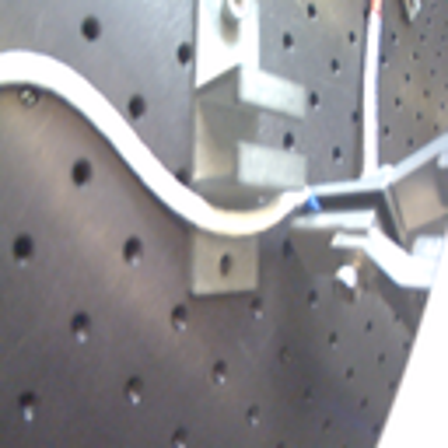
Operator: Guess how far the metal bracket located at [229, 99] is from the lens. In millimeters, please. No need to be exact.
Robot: 123
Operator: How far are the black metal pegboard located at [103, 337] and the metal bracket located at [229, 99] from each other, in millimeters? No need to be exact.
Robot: 72
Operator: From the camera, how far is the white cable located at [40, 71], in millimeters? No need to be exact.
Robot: 90
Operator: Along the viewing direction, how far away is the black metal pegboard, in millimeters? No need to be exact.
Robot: 107
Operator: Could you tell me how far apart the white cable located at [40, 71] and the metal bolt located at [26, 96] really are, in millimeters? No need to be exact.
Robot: 11
